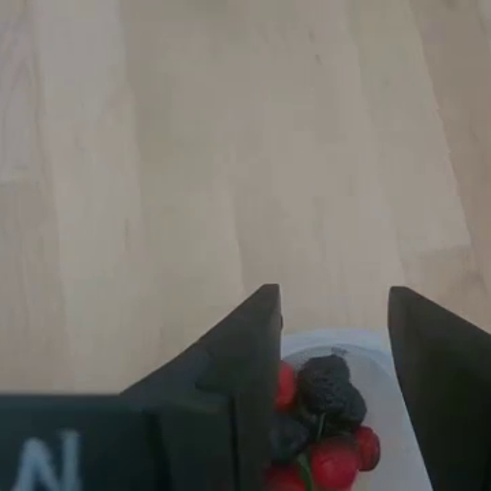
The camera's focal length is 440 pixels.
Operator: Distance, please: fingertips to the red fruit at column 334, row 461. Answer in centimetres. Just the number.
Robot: 11.3
